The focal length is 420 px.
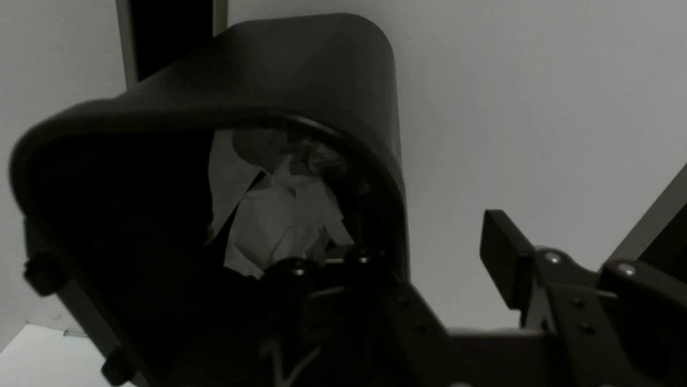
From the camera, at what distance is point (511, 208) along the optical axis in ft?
1.028

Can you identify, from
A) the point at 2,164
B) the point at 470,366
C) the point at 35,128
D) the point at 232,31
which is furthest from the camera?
the point at 2,164

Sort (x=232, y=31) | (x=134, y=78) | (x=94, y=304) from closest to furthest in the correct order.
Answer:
(x=94, y=304) → (x=232, y=31) → (x=134, y=78)

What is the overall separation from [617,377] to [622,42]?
229 millimetres

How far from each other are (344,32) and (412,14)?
2.37 inches

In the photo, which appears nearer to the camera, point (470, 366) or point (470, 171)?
point (470, 366)

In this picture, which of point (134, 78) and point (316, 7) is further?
point (134, 78)

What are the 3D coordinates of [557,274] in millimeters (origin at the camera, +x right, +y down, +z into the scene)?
(59, 23, 116)

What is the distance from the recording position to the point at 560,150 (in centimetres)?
27.9

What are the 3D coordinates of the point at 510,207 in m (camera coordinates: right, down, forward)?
(0.125, 0.011, 0.314)

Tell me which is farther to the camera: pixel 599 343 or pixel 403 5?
pixel 403 5

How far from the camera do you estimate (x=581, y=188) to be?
294 millimetres

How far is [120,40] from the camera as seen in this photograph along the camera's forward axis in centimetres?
28.5

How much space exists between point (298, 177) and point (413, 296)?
15.9cm

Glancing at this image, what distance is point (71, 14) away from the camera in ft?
0.919

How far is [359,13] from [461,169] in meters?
0.127

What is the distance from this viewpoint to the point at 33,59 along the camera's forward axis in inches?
11.99

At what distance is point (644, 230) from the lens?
307 millimetres

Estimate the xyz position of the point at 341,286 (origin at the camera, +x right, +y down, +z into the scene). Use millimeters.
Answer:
(-1, 27, 121)

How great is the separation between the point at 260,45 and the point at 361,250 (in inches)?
4.33

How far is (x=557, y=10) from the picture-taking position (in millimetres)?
230

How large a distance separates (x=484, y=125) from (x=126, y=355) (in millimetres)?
241

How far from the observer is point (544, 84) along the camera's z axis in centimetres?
25.5
